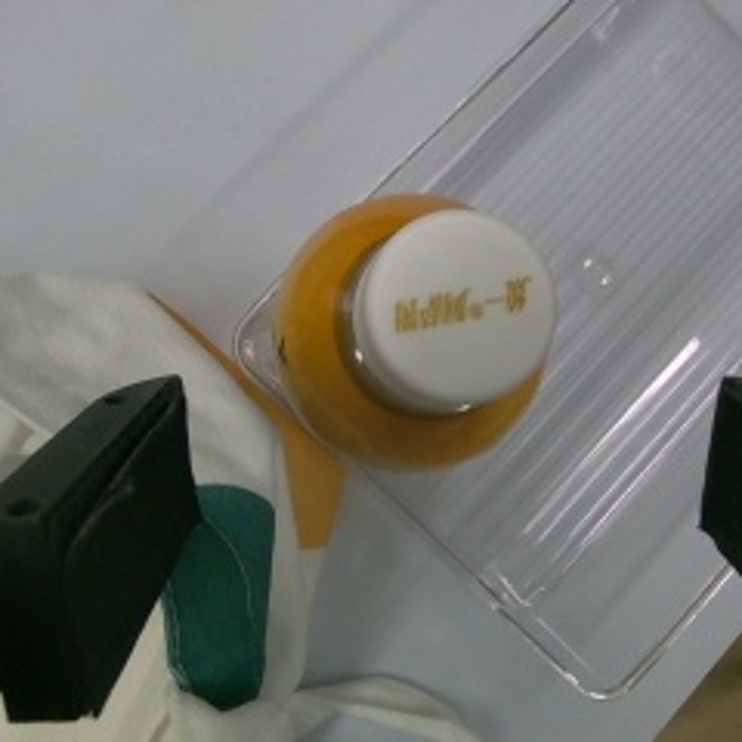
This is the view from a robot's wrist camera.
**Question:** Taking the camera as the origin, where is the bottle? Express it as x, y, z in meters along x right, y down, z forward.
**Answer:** (0.005, -0.008, 0.097)

